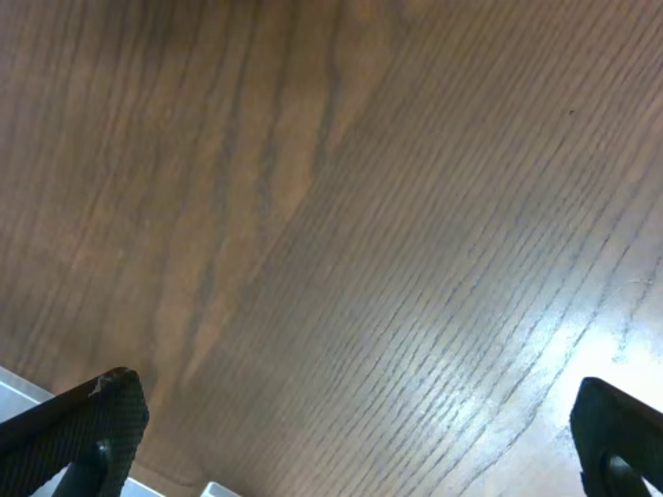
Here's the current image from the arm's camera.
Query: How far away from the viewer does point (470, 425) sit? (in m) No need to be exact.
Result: about 0.23 metres
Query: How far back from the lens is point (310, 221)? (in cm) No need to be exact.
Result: about 22 centimetres
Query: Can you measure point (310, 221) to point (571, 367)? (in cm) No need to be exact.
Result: about 15 centimetres
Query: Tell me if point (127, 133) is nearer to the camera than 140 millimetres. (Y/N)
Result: N
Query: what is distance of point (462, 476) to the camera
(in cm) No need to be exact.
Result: about 24 centimetres
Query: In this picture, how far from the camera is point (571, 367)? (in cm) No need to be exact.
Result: about 22 centimetres
